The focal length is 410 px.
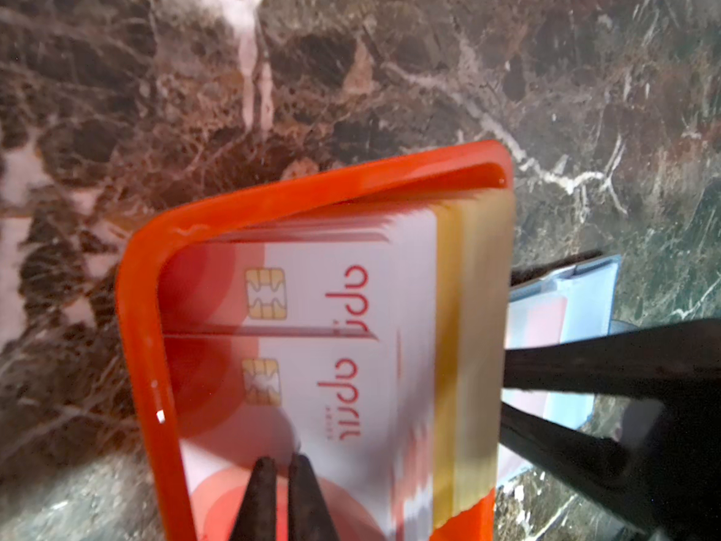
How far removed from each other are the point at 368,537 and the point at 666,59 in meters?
0.31

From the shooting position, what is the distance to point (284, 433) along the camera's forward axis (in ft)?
0.31

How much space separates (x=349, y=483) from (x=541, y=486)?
0.24 metres

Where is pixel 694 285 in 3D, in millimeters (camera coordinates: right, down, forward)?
(305, 10, 461)

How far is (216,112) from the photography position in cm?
9.3

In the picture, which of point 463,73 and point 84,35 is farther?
point 463,73

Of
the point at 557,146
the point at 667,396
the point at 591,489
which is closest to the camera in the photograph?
the point at 667,396

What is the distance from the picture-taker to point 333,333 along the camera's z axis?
89mm

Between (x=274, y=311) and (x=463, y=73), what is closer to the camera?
(x=274, y=311)

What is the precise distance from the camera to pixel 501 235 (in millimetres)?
111

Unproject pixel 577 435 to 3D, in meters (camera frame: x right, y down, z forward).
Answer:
(0.068, 0.050, 0.157)

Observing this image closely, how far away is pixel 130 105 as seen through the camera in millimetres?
79

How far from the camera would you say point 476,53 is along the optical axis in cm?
15.7

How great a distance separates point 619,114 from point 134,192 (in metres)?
0.27

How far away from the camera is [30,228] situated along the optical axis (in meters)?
0.07

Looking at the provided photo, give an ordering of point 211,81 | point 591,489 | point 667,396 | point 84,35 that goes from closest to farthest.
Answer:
point 84,35, point 211,81, point 667,396, point 591,489

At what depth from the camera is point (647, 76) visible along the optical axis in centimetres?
27.3

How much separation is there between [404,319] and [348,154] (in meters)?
0.06

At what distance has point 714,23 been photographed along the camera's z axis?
333 mm

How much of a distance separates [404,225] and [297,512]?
0.180 ft

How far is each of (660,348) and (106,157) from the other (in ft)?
0.48

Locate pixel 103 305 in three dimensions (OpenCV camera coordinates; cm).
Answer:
(-5.8, 0.7, 8.4)
